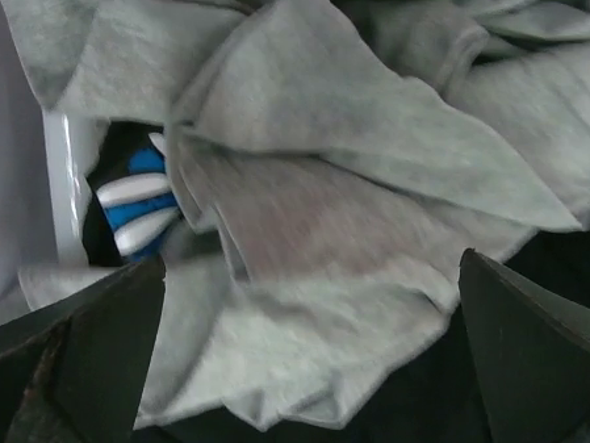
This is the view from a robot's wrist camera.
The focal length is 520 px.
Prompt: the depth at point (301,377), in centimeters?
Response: Roughly 20.4cm from the viewpoint.

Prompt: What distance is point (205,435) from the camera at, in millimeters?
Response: Around 242mm.

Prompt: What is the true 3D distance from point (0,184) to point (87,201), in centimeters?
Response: Roughly 6.1cm in a straight line.

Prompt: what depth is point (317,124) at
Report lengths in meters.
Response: Maybe 0.188m.

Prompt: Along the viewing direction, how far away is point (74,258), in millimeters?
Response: Depth: 212mm.

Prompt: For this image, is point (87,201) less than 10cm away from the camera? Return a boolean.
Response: false

